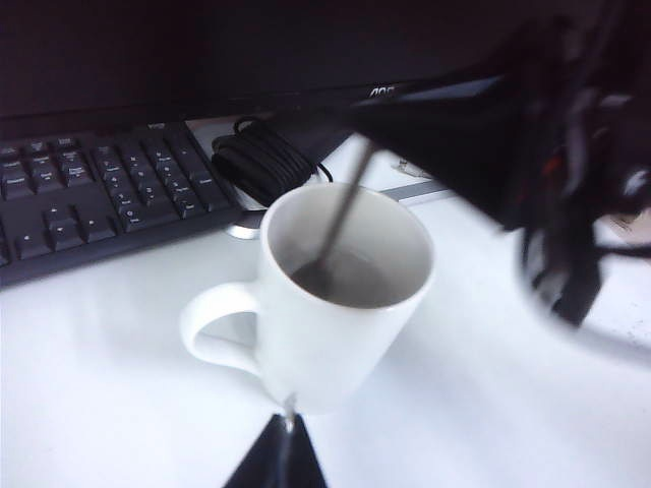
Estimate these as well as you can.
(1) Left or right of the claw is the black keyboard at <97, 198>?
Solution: Left
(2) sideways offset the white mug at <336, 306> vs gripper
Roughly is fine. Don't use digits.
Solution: Right by one centimetre
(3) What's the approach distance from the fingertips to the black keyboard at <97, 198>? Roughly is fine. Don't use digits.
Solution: Twenty-four centimetres
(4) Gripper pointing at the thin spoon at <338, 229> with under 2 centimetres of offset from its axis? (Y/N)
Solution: N
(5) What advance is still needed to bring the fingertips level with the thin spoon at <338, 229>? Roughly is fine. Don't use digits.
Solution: Sixteen centimetres
